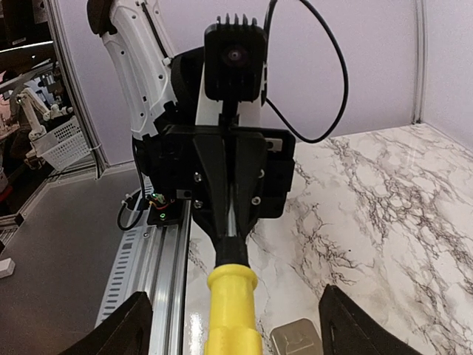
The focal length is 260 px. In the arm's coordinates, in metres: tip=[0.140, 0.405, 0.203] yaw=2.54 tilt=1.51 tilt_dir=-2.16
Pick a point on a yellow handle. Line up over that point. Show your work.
Yellow handle: at (233, 336)
Spot straight below the gripper: (236, 303)
Offset right in the picture ≈ 0.003 m
Offset up in the picture ≈ -0.025 m
Picture right, in the arm's axes = (cos(yaw), sin(yaw)) = (cos(2.54), sin(2.54)) = (-0.824, 0.566)
Picture up, in the arm's axes = (-sin(yaw), cos(yaw)) = (-0.566, -0.824)
Move = offset right × picture right + offset up × picture up = 0.003 × (-0.824, 0.566) + (-0.025) × (-0.566, -0.824) = (0.012, 0.022) m
Target = tip + move = (0.140, 0.405) + (0.012, 0.022) = (0.152, 0.427) m
Length of the move = √(0.012² + 0.022²) = 0.025 m
Lined up before the move (within 0.02 m)? 0.025 ≥ 0.02, so no
